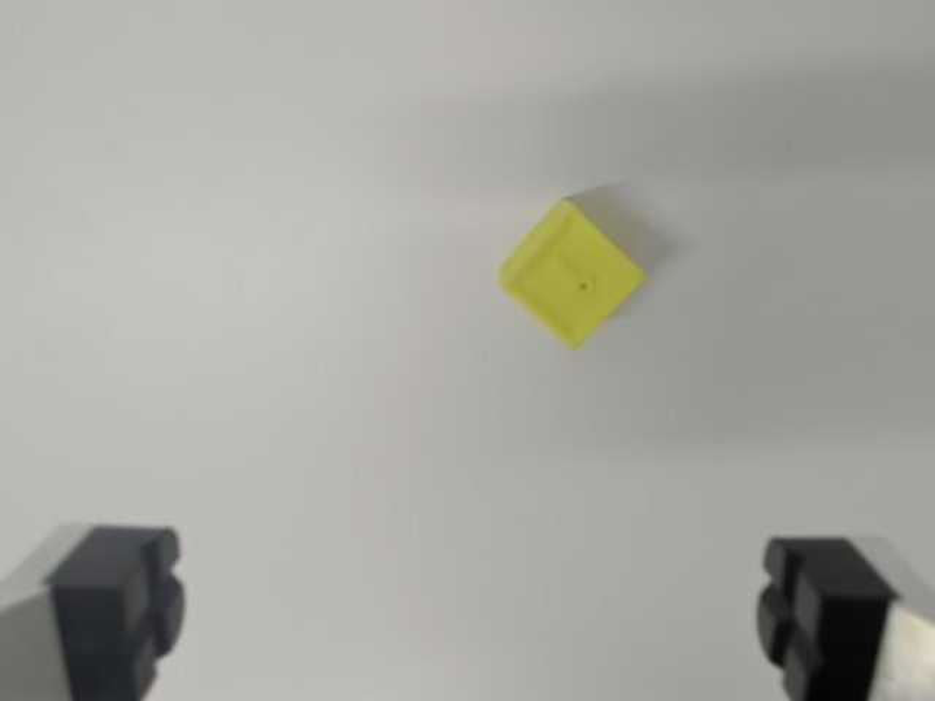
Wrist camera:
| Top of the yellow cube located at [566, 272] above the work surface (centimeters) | 5.2 |
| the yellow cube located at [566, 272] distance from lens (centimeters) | 37.7 |
